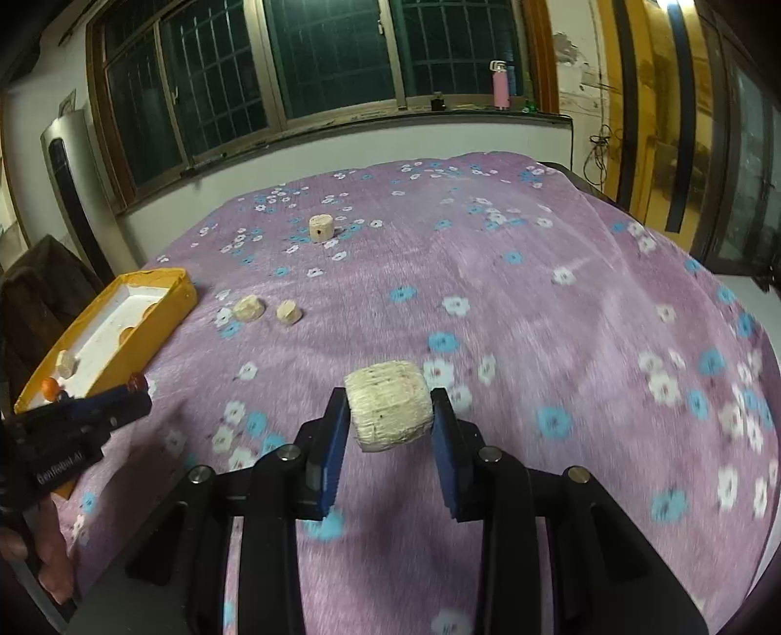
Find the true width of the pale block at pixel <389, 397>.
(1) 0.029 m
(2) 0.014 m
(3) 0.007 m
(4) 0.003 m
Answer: 1
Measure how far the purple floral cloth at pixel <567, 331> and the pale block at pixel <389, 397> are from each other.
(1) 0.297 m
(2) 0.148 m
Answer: 2
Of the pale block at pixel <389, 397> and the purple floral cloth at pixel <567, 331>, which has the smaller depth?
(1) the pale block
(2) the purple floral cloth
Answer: 1
